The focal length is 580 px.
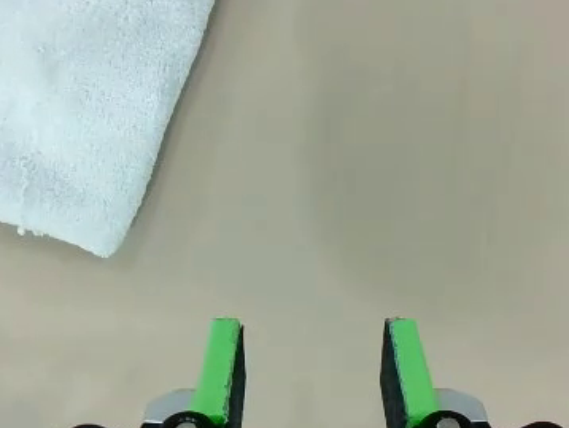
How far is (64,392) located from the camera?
340 millimetres

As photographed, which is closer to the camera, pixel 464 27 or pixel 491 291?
pixel 464 27

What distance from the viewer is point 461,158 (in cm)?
28.7

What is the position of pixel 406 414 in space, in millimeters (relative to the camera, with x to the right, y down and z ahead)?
(25, 42, 113)

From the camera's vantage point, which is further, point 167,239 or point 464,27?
point 167,239

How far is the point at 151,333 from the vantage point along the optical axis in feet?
1.061

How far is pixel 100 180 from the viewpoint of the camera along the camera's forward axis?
27.7 centimetres

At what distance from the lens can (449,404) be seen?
0.115 metres

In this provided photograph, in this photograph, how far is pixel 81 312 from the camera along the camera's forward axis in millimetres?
322

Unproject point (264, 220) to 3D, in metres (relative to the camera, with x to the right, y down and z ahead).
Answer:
(-0.010, 0.003, 0.301)

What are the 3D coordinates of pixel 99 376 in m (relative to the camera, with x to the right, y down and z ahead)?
(-0.115, 0.100, 0.334)

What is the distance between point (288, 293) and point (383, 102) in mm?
114

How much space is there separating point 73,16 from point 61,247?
0.128 metres

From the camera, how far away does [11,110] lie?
0.274 metres

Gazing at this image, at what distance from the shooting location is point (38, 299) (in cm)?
32.1

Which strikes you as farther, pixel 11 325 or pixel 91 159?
pixel 11 325

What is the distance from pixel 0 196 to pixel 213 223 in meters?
0.114

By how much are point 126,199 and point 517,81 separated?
20.8 cm

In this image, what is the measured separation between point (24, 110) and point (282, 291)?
169 mm

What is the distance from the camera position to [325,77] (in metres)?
0.279

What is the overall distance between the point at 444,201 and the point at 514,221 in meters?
0.042

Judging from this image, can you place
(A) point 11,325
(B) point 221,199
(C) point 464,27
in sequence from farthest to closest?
(A) point 11,325 → (B) point 221,199 → (C) point 464,27

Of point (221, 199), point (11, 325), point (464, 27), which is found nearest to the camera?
point (464, 27)
